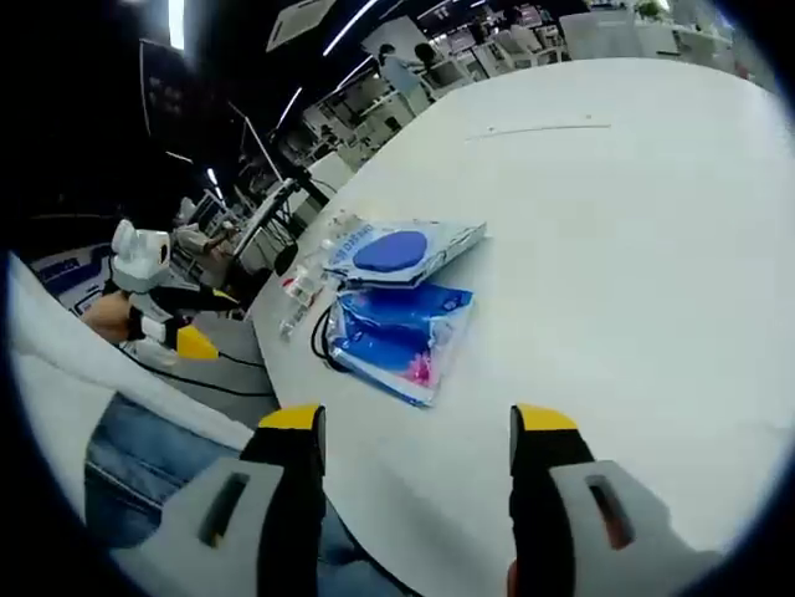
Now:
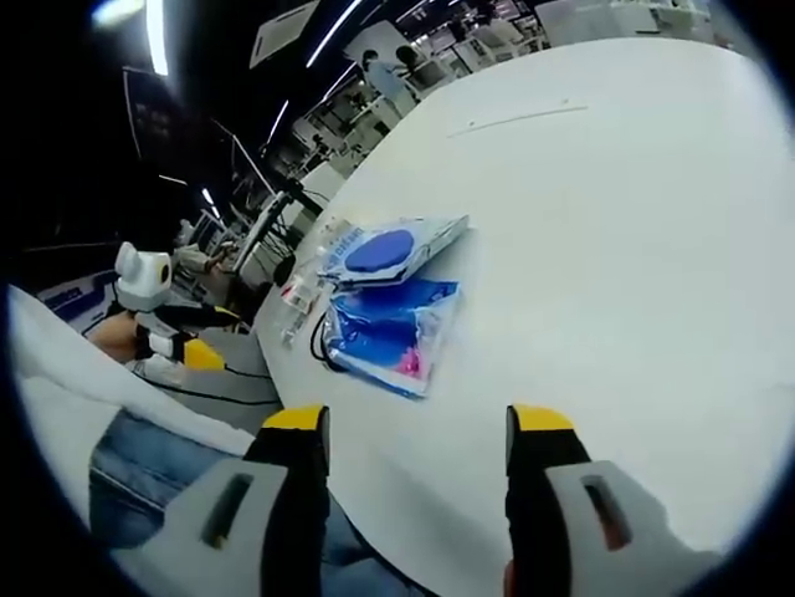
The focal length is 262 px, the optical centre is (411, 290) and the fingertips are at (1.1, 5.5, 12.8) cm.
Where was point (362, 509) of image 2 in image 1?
[358, 515]
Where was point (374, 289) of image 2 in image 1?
[384, 290]
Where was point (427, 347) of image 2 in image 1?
[439, 356]
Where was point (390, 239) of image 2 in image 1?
[403, 240]
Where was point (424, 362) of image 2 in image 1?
[433, 371]
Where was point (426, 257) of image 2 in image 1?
[441, 263]
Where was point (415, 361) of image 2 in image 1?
[424, 369]
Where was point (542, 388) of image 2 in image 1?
[549, 397]
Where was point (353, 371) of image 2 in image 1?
[356, 372]
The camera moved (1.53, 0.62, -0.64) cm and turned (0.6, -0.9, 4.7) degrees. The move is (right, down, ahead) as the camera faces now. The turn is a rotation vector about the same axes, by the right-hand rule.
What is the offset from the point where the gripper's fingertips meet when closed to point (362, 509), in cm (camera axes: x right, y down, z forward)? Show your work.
In image 1: (358, 515)
Lens distortion: too large to triangulate
Depth by eye ≈ 16.1 cm
Right of the camera ≈ -4.2 cm
Down from the camera ≈ 18.6 cm
Offset = (right, down, depth) − fingertips = (-4.2, 18.6, 16.1) − (1.1, 5.5, 12.8) = (-5.3, 13.1, 3.3) cm
Between the fingers? no
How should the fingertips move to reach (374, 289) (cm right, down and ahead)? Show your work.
In image 1: (384, 290)
Lens distortion: small
Corrected for the turn = (384, 290) rotated by (-0.6, 0.9, -4.7) degrees = (388, 295)
Disparity in x = 388 − 374 = 14 px
Pixels from centre = 388 − 411 = -23 px
Depth = (focal length × move right − pixels from centre × move ahead) / disparity = (262 × 1.53 − (-23) × (-0.64)) / 14 = (400.86 − 14.72) / 14 = 386.14 / 14 = 27.6 cm
Right of the camera = (x − centre x) × depth / focal length = (374 − 411) × 27.6 / 262 = -3.9 cm
Down from the camera = (y − centre y) × depth / focal length = (289 − 290) × 27.6 / 262 = -0.1 cm
Offset = (right, down, depth) − fingertips = (-3.9, -0.1, 27.6) − (1.1, 5.5, 12.8) = (-5.0, -5.6, 14.8) cm
Between the fingers? no
